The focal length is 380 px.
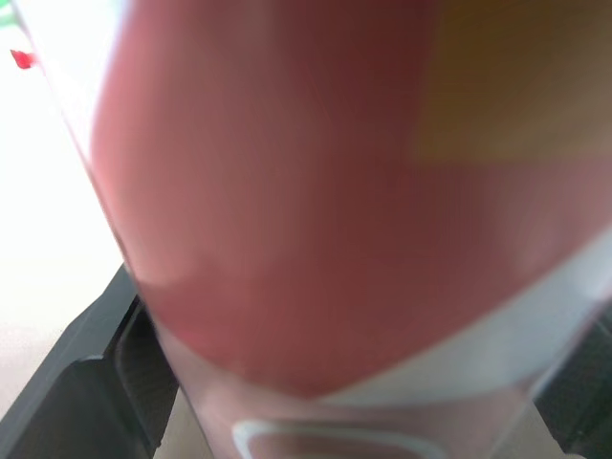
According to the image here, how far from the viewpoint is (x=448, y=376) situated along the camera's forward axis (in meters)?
0.06

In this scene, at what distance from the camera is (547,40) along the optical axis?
5.9 centimetres

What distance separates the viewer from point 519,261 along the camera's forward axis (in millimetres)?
59

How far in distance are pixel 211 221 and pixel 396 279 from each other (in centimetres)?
2.8

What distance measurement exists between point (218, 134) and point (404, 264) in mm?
31

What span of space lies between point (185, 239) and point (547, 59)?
6.4cm

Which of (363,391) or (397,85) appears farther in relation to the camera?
(363,391)

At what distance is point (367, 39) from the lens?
40 mm

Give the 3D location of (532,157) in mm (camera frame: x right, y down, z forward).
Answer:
(29, -9, 48)

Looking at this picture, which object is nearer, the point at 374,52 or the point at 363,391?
the point at 374,52

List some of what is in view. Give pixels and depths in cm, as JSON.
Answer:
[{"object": "tube", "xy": [316, 192], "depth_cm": 4.9}]

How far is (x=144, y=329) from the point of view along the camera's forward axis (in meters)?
0.06

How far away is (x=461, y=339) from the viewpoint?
62 mm

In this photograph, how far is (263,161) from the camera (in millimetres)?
48

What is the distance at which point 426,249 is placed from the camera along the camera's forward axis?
52 mm

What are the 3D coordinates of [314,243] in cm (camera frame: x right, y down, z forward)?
(0.1, 0.2, 5.2)
